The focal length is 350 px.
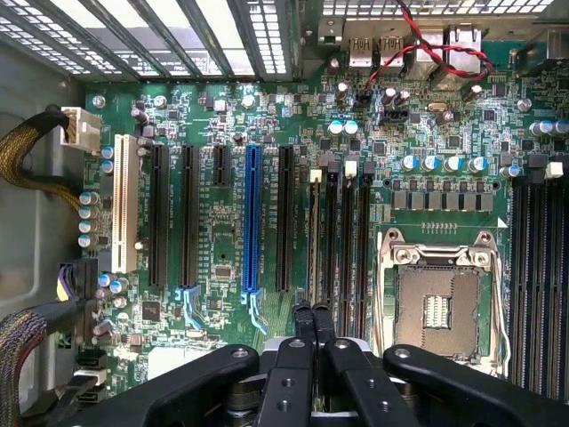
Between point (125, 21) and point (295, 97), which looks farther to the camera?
point (295, 97)

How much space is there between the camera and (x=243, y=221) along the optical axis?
0.225 meters

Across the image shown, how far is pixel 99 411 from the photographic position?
74 mm

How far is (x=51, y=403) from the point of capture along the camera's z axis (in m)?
0.225

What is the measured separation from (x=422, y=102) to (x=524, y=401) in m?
0.182

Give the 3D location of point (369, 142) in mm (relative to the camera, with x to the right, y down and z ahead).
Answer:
(54, -47, 219)

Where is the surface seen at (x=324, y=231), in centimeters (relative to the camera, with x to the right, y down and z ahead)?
(2.6, 0.9, 21.8)

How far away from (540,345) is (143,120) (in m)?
0.284

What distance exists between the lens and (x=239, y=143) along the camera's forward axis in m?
0.225

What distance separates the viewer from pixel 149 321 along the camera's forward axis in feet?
0.751

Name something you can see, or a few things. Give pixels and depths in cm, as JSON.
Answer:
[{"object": "motherboard", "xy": [222, 222], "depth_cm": 22.6}]

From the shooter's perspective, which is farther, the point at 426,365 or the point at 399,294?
the point at 399,294

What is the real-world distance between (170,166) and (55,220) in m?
0.077

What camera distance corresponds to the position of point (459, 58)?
186mm

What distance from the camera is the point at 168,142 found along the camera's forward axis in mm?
228

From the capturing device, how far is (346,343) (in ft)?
0.379

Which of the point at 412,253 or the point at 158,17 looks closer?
the point at 158,17
